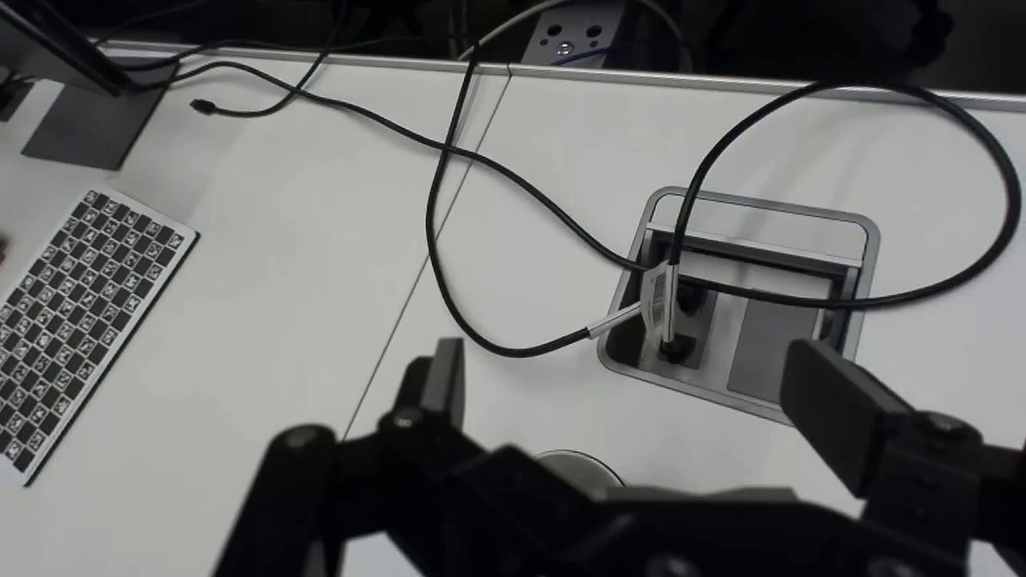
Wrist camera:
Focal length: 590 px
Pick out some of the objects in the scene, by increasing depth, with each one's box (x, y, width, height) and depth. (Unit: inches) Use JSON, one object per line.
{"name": "round gray object", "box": [535, 450, 89, 47], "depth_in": 12.4}
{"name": "desk power outlet box", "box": [598, 187, 282, 238], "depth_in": 15.9}
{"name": "black power plug", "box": [659, 334, 38, 30], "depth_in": 16.4}
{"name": "black power plug", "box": [677, 280, 32, 37], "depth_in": 16.9}
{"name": "black monitor", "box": [0, 0, 177, 170], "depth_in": 29.9}

